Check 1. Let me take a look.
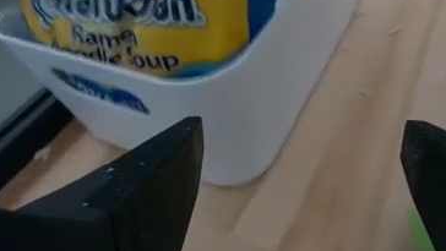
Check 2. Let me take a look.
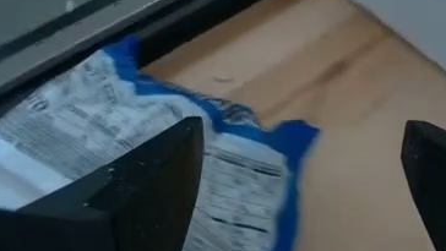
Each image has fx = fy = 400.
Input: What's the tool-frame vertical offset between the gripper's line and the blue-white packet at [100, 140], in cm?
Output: down 1.9
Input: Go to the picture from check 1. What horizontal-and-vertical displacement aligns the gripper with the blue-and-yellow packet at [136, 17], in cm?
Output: left 6.2, up 2.3
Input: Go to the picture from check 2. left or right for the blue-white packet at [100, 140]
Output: left
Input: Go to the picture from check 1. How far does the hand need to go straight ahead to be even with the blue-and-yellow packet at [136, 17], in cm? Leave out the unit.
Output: 5.0
